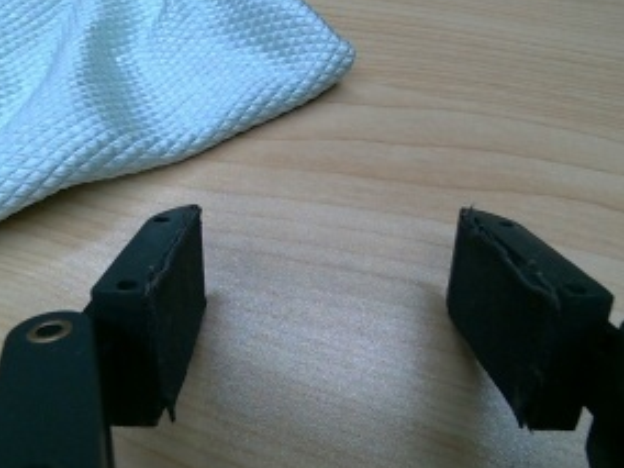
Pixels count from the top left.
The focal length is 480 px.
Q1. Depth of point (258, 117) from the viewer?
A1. 13.8 centimetres

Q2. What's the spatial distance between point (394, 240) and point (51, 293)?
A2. 8.2 centimetres

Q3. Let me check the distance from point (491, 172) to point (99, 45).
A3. 12.4 centimetres

